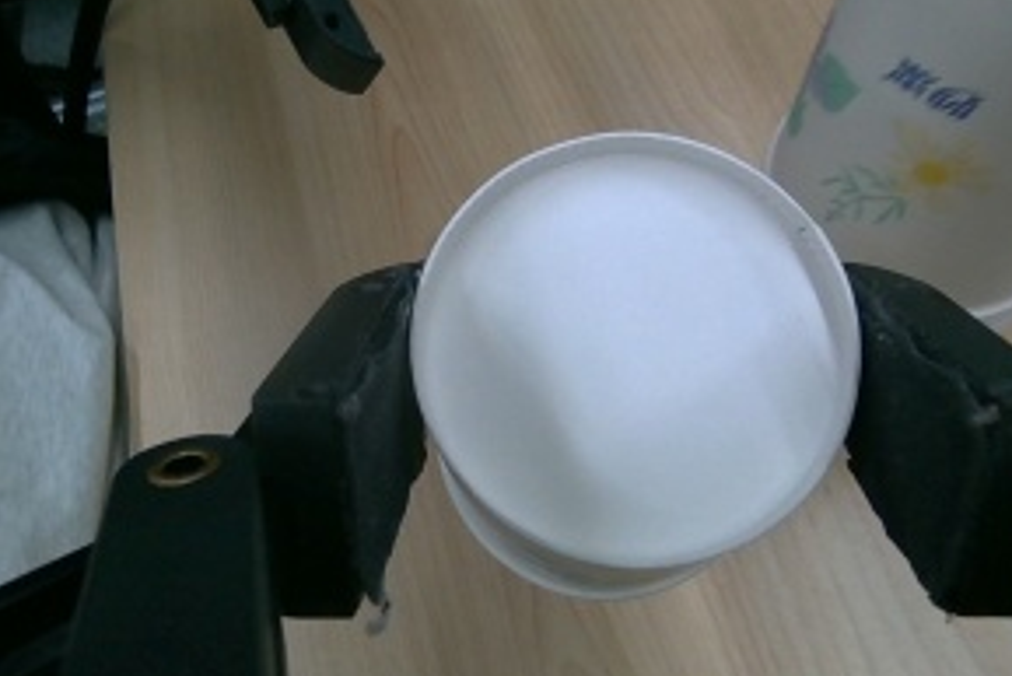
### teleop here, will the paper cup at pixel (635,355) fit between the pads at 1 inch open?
nope

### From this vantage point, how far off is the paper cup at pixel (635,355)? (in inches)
approx. 3.5 inches

